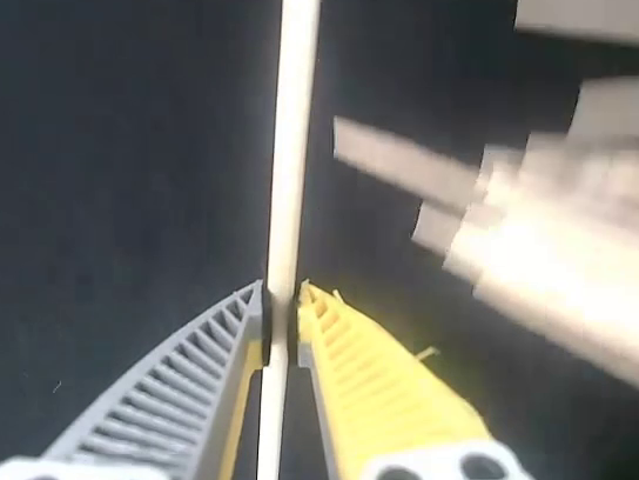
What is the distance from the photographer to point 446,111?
213 millimetres

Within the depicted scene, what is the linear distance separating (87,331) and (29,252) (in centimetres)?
4.8

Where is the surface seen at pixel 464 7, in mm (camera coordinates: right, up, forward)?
(56, 89, 203)

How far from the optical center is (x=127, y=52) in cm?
23.1

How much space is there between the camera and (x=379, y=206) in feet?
0.74

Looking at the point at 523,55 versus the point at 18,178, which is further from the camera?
the point at 18,178

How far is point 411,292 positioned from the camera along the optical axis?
0.23 meters

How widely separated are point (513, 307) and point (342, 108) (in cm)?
11.0

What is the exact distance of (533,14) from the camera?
0.20 meters

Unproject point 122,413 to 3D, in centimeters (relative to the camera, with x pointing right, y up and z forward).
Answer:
(-3.1, -2.8, 8.7)

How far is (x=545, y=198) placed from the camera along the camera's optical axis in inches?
8.28

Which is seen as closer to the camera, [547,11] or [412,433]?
[412,433]

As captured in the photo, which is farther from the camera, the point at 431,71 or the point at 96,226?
the point at 96,226

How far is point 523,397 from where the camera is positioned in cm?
23.2

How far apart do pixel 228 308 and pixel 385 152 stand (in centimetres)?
12.3

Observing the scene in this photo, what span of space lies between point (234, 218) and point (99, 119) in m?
0.08

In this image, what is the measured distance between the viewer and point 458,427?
86mm

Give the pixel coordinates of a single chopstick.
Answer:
(290, 121)
